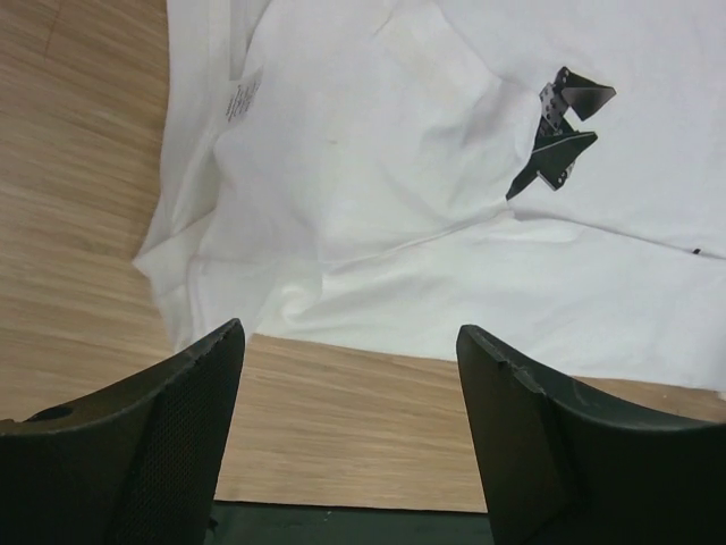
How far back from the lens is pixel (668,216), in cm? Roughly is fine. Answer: 37 centimetres
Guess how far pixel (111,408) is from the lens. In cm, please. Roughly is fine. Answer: 8 centimetres
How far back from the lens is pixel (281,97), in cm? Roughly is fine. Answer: 23 centimetres
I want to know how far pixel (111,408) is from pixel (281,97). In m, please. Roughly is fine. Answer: 0.19 metres
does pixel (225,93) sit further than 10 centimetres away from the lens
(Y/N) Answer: Y
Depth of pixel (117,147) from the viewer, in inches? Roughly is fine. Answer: 8 inches
